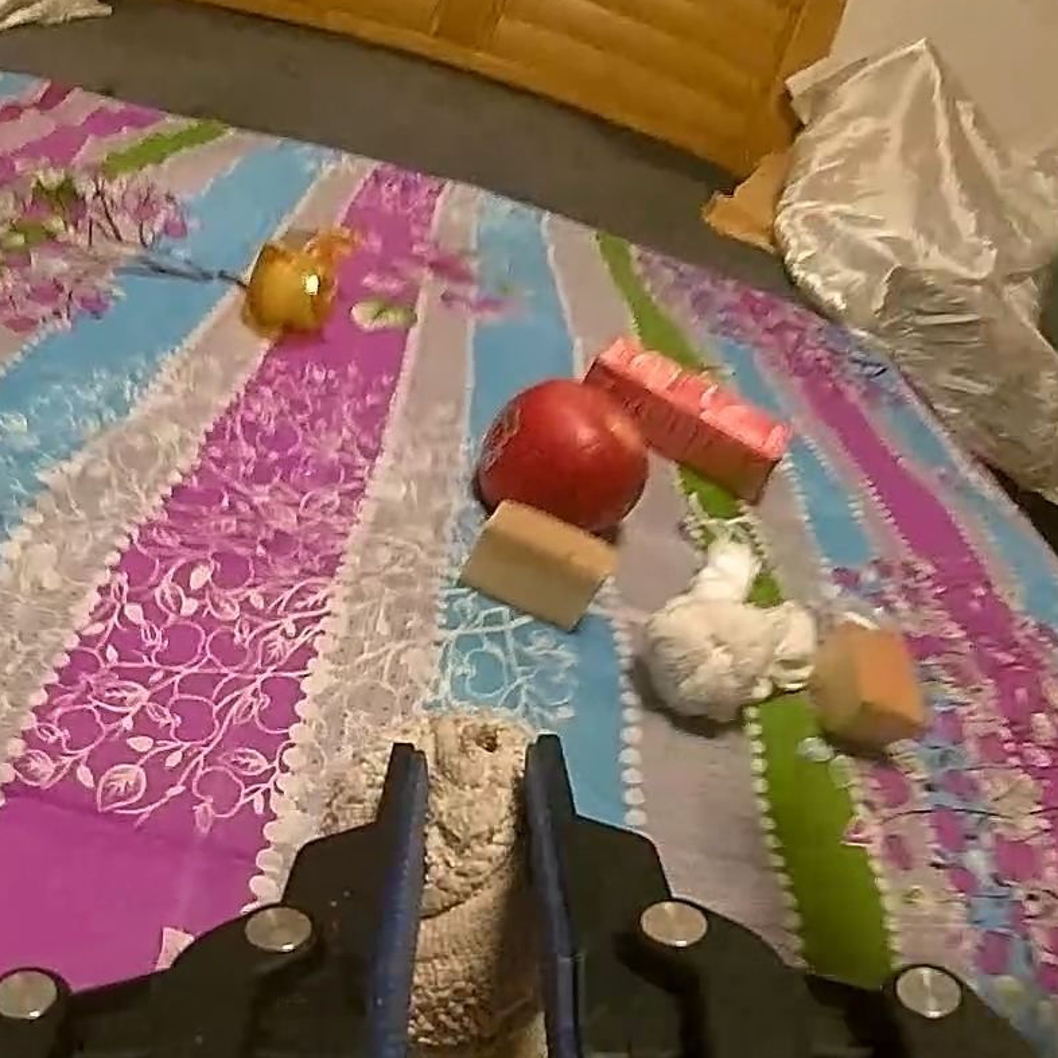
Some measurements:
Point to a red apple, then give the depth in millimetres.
(563, 454), 358 mm

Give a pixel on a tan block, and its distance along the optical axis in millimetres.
(540, 564), 316 mm

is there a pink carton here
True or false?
true

